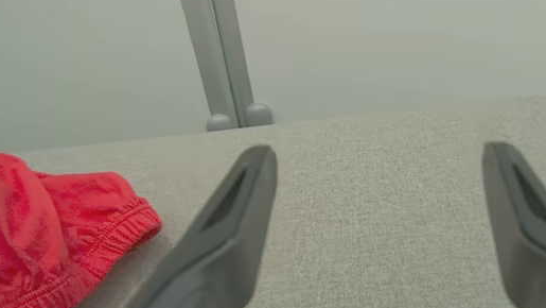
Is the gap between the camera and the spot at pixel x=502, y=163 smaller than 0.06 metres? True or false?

False.

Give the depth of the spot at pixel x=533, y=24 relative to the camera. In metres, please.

0.724 metres or so.

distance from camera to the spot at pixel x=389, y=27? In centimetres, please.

73.7 centimetres, roughly.

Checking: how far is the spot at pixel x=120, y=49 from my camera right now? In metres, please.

Depth: 0.758 metres.

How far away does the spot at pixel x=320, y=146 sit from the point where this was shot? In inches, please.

The spot at pixel x=320, y=146 sits about 16.7 inches away.

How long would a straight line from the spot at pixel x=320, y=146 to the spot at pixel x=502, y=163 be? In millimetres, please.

About 330 millimetres apart.

